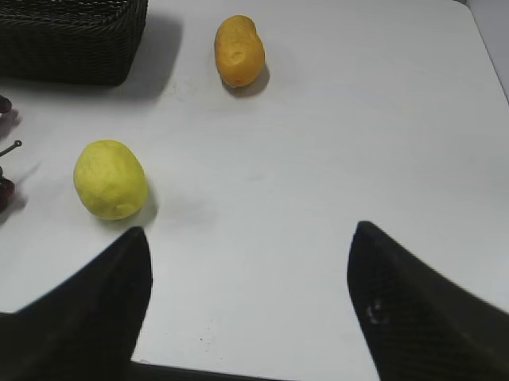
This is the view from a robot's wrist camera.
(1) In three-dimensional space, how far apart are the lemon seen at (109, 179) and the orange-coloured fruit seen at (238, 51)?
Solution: 21.9 cm
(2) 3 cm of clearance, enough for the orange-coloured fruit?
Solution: No
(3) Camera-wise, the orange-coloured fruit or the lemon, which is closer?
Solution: The lemon
